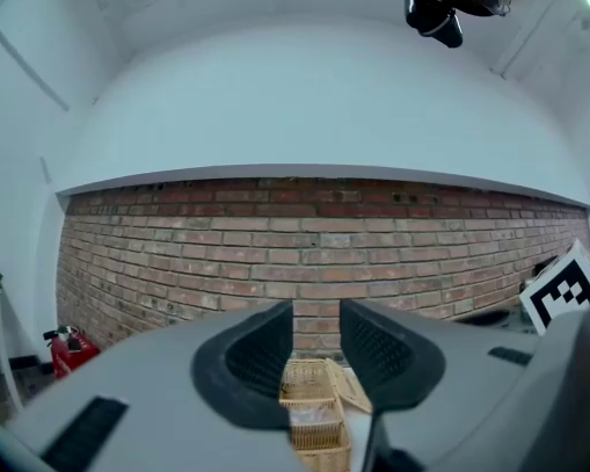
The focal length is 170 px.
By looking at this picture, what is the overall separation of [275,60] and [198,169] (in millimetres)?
664

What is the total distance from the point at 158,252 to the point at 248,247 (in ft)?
1.36

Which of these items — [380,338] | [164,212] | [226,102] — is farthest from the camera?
[164,212]

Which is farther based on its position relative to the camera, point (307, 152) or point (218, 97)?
point (218, 97)

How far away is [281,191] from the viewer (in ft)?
2.15

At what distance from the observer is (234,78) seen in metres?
0.62

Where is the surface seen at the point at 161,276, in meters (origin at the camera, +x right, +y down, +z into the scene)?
(-0.544, 0.174, 0.635)

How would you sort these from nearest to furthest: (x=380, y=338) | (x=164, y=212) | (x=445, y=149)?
1. (x=380, y=338)
2. (x=445, y=149)
3. (x=164, y=212)

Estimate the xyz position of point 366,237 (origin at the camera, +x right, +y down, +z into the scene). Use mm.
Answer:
(256, 7, 595)

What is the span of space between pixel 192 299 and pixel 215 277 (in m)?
0.13

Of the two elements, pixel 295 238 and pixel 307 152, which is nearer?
pixel 307 152

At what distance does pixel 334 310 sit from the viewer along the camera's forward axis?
0.56m

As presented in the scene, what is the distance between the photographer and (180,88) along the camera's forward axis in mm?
657

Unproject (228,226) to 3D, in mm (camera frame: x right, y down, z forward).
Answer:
(-249, -32, 648)

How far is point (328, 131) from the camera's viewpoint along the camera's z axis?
52.4 centimetres

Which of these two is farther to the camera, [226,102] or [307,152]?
[226,102]

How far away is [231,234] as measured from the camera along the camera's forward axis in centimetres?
64.1

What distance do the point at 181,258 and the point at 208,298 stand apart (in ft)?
0.64

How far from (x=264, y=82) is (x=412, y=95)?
655mm

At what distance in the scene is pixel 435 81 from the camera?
20.19 inches

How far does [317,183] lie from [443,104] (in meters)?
0.72

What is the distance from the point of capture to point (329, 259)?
0.59 m

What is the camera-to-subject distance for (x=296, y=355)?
541mm
